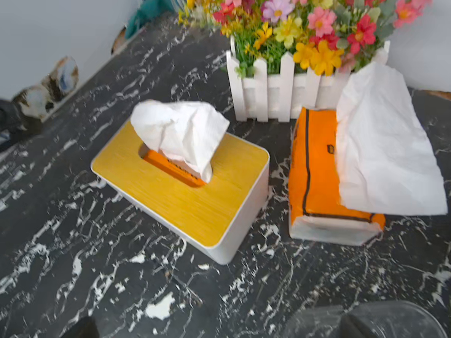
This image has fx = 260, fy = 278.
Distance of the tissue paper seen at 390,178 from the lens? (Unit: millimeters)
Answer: 254 millimeters
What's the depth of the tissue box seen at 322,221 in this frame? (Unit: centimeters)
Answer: 28.2 centimeters
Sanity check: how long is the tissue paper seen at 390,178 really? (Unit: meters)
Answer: 0.144 meters
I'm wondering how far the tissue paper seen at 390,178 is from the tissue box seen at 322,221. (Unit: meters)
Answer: 0.077 meters
